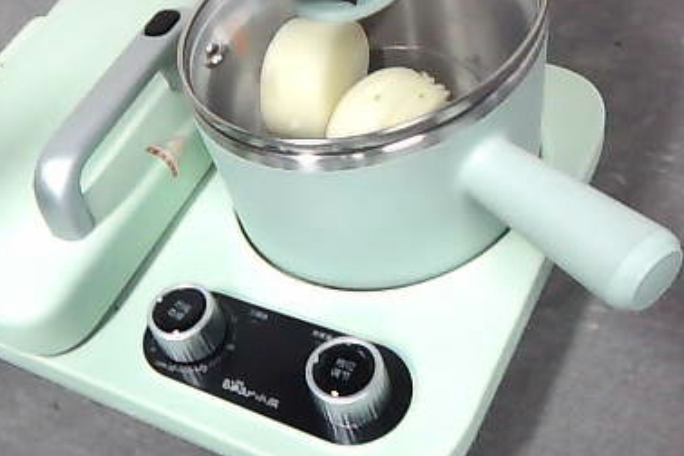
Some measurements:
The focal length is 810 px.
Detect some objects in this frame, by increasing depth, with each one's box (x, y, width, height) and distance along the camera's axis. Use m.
- cream colored bun: [326, 67, 123, 71], 0.349 m
- cream colored bun: [261, 18, 108, 120], 0.370 m

